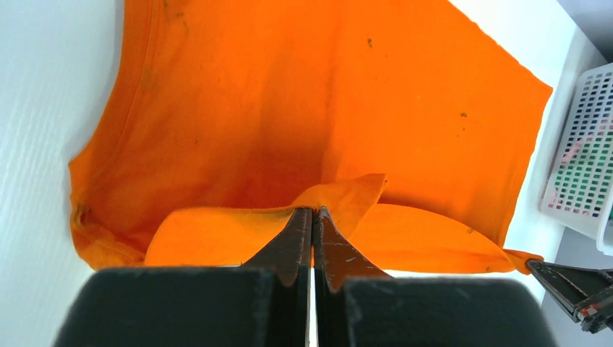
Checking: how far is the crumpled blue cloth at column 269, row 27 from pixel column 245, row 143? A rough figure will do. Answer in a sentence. I don't see any crumpled blue cloth in this image.
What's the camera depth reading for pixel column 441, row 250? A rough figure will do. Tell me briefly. The camera depth at pixel column 441, row 250 is 42 cm.
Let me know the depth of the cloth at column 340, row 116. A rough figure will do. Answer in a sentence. The cloth at column 340, row 116 lies at roughly 33 cm from the camera.
